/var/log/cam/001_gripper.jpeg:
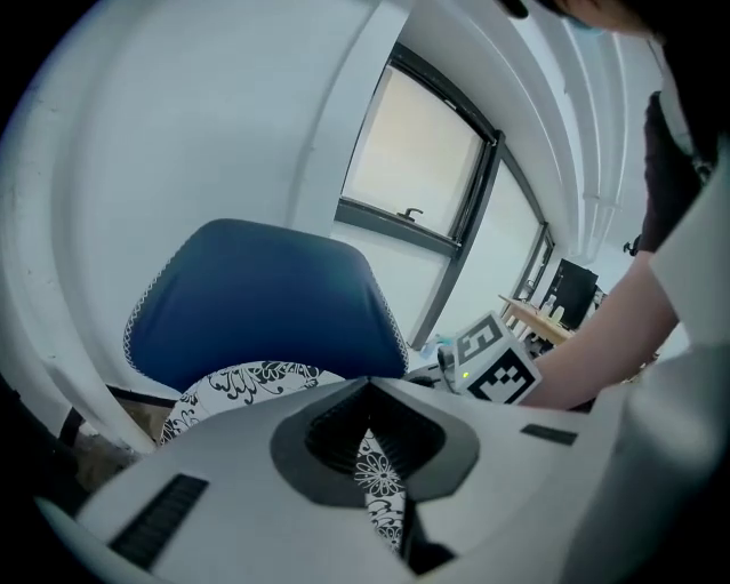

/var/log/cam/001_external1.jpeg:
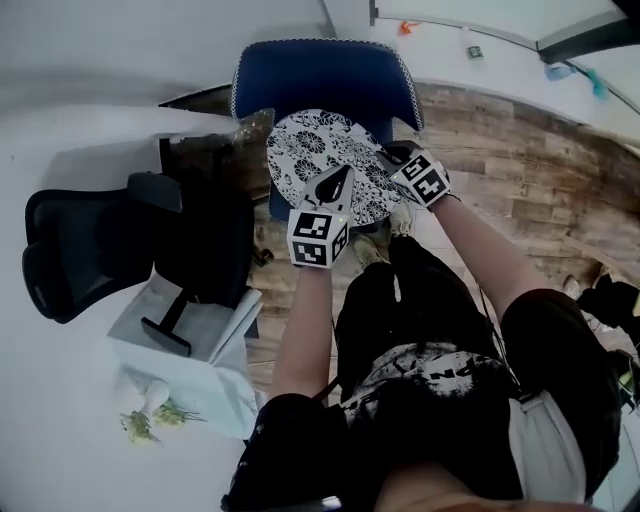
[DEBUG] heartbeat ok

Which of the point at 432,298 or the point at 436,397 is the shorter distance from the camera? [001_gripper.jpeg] Going with the point at 436,397.
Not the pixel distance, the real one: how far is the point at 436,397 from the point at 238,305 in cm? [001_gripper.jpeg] That's roughly 25.7 cm.
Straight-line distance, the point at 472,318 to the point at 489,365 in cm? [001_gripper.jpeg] My estimate is 185.7 cm.
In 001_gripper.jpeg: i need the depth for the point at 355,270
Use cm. I'd estimate 28.1 cm.
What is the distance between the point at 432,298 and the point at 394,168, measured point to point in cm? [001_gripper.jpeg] Approximately 87.9 cm.
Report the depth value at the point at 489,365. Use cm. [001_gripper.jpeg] 11.9 cm from the camera.
